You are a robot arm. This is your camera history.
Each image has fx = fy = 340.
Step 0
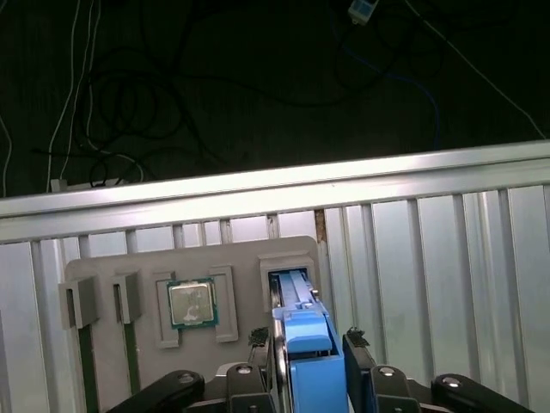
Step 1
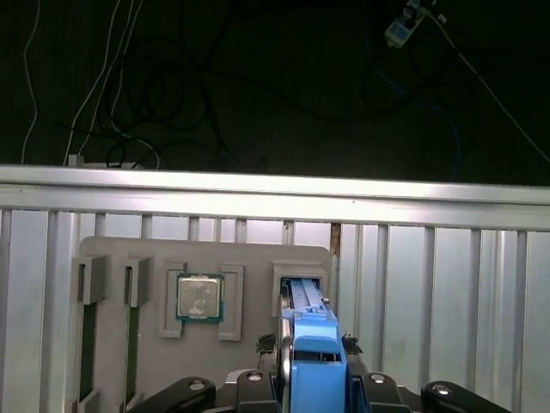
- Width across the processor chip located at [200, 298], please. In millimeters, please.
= 36
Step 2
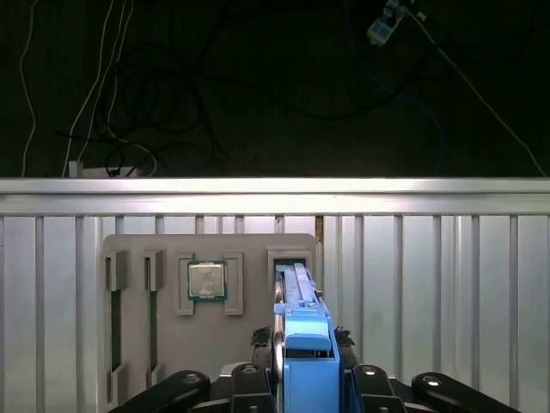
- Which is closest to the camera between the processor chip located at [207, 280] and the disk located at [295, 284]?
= disk
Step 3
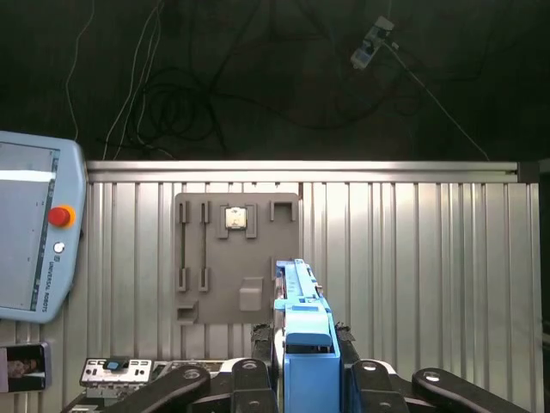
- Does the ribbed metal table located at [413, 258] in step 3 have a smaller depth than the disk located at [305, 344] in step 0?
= No
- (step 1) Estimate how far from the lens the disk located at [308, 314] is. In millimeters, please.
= 152
